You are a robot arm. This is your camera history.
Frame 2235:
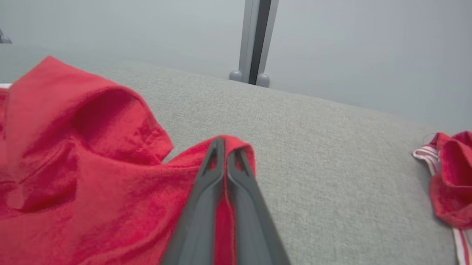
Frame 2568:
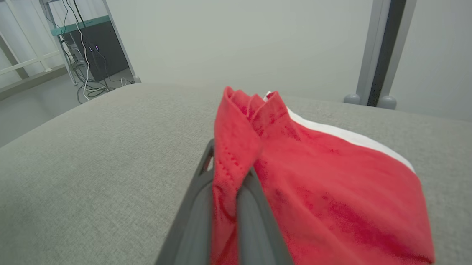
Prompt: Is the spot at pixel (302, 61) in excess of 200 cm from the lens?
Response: No

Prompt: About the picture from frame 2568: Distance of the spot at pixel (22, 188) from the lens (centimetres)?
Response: 23.9

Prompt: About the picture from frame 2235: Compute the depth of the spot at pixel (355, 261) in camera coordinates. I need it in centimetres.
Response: 13.0

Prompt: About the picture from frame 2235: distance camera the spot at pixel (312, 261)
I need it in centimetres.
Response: 12.8

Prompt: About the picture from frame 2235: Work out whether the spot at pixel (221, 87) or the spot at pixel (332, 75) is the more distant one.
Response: spot at pixel (332, 75)

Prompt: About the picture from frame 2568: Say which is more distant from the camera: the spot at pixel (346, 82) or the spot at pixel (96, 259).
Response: spot at pixel (346, 82)

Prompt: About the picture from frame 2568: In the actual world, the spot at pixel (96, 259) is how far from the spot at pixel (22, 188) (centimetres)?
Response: 19.0

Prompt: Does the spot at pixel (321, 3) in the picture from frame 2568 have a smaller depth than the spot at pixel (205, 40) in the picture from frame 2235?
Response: Yes

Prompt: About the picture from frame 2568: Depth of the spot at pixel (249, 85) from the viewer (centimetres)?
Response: 78.4

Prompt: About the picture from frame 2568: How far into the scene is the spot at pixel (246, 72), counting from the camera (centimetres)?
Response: 76.3

